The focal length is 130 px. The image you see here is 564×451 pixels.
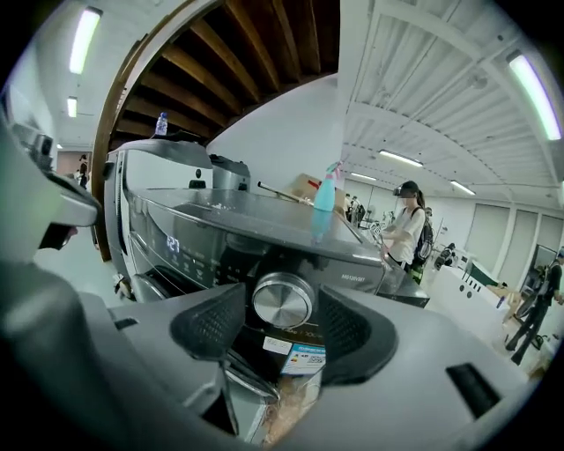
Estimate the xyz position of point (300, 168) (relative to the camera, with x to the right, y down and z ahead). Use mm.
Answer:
(232, -664, 1573)

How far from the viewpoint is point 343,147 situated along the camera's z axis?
3801mm

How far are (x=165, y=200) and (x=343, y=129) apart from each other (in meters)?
2.62

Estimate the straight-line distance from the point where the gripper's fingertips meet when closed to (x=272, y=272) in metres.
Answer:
0.03

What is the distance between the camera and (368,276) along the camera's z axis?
0.12m

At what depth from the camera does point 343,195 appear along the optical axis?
1446 mm

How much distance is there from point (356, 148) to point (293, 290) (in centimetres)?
477.8

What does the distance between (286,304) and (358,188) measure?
7477mm

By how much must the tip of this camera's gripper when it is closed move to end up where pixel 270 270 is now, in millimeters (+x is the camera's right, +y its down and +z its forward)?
(-6, -1, 31)

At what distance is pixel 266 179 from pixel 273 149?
0.38m

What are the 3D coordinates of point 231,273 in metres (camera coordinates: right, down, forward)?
(-0.060, 0.061, 0.147)

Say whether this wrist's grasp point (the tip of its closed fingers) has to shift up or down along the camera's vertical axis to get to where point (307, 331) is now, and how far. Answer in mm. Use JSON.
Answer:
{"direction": "down", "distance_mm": 87}

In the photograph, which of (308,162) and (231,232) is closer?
(231,232)

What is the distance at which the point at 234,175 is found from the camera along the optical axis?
118.6cm

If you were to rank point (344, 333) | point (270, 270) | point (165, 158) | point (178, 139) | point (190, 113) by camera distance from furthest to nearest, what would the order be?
point (190, 113) → point (178, 139) → point (165, 158) → point (270, 270) → point (344, 333)

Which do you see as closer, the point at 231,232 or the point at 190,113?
the point at 231,232

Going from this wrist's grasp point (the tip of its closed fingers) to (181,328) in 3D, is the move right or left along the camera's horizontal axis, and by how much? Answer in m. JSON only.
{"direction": "left", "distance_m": 0.039}

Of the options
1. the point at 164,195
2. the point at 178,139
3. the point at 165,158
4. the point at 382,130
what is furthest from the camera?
the point at 382,130

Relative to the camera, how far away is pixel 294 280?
0.13 m

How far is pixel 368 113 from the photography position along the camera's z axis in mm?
1709

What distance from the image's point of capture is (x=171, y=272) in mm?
179

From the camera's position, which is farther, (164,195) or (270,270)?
(164,195)

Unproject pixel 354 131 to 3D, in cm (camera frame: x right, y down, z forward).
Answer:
(177.6, -222.4, 266.2)

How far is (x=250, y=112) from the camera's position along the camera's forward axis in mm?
1411

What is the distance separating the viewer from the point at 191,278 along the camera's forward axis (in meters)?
0.17

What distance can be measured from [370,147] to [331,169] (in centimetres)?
410.3

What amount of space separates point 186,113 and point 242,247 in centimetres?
190.1
